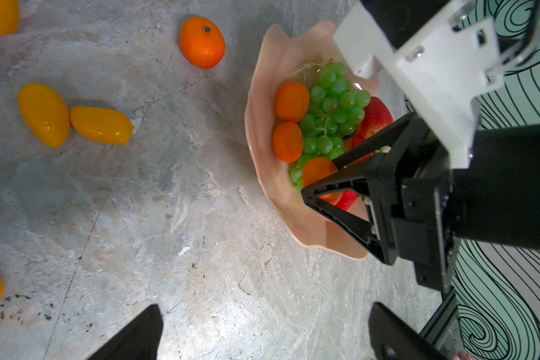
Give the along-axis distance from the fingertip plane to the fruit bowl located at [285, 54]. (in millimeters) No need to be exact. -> approximately 200 millimetres
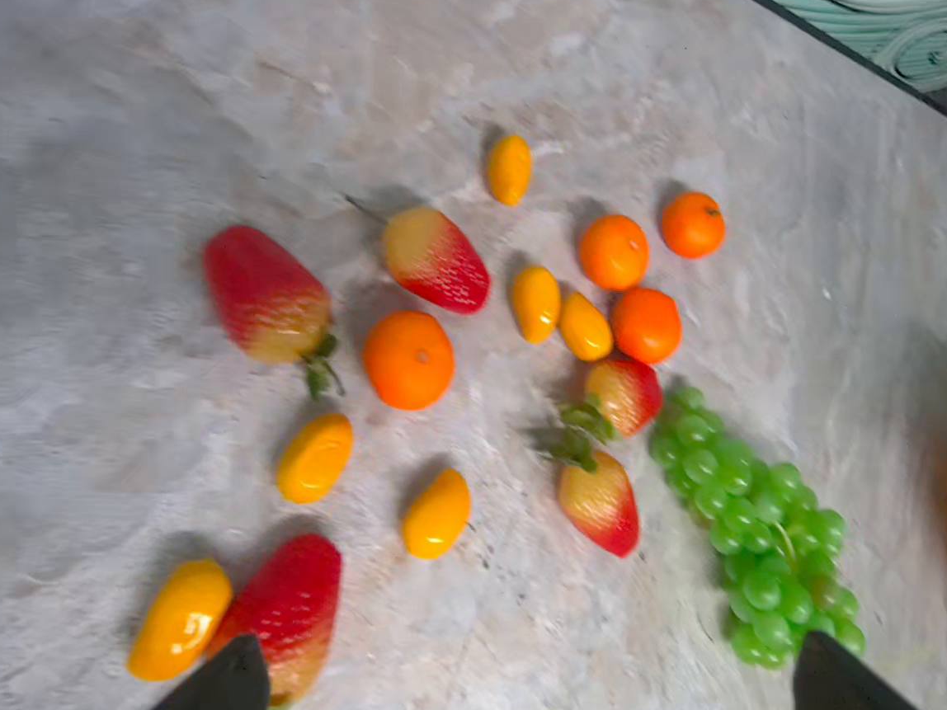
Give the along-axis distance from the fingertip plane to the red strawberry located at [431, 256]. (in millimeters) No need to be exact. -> approximately 188 millimetres
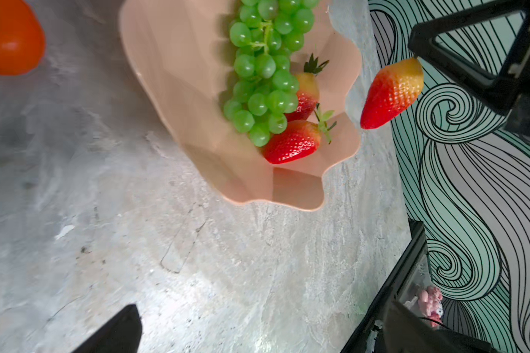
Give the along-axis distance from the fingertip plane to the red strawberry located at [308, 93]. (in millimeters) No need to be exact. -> approximately 202 millimetres
